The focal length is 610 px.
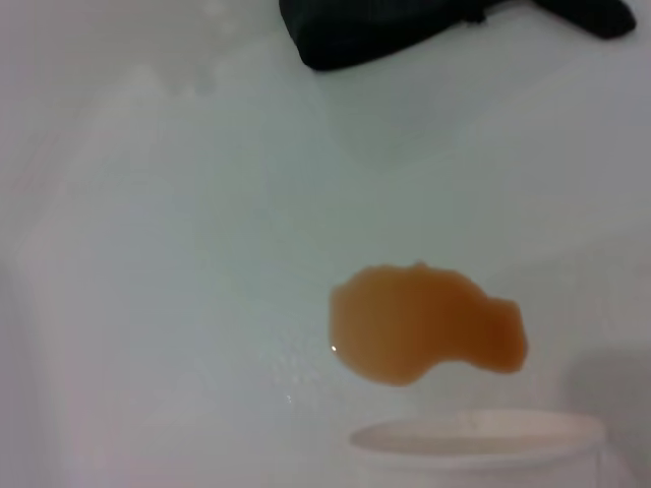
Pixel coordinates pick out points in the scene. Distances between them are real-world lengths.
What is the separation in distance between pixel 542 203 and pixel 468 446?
9.7 centimetres

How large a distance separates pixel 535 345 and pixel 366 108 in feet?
0.38

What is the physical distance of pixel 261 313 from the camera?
24.3cm

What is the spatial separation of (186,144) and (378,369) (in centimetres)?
12.3

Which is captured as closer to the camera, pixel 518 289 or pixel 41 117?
pixel 518 289

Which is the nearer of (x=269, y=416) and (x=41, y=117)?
(x=269, y=416)

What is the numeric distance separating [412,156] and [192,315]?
10.9cm

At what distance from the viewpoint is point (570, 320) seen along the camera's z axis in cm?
23.1

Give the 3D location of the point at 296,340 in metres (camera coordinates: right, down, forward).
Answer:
(-0.014, 0.037, 0.239)

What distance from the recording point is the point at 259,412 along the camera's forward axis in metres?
0.23

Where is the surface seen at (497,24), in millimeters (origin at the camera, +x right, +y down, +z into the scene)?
(69, -92, 259)

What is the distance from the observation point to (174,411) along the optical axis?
0.24 m

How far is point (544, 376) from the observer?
0.23 m

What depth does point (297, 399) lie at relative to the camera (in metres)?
0.23

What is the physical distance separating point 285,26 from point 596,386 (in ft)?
0.63

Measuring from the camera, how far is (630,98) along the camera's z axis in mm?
248

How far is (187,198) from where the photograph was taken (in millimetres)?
256

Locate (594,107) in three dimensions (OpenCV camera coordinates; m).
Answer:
(0.105, -0.056, 0.249)

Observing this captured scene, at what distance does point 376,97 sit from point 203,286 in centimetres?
10.6

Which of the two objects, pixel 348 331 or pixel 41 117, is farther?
pixel 41 117

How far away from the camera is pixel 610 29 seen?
0.25 m
